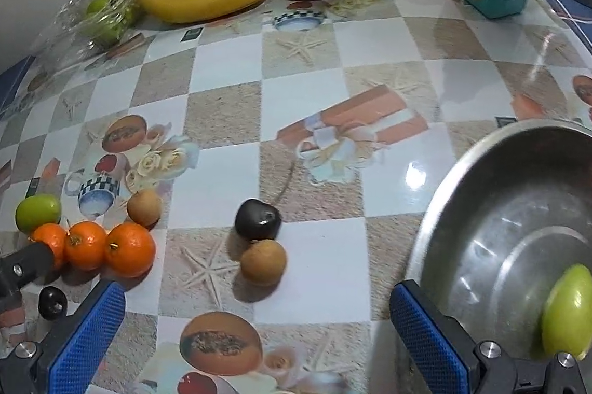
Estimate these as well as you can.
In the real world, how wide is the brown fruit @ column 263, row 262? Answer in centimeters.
2.4 cm
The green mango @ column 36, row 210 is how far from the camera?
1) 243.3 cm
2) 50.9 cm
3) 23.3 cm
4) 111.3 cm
3)
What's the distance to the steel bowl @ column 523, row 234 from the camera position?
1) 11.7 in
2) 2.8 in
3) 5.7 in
3)
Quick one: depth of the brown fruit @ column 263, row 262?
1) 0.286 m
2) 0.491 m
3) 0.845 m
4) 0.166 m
4)
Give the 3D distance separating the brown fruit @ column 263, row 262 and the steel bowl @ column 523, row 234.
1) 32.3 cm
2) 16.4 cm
2)
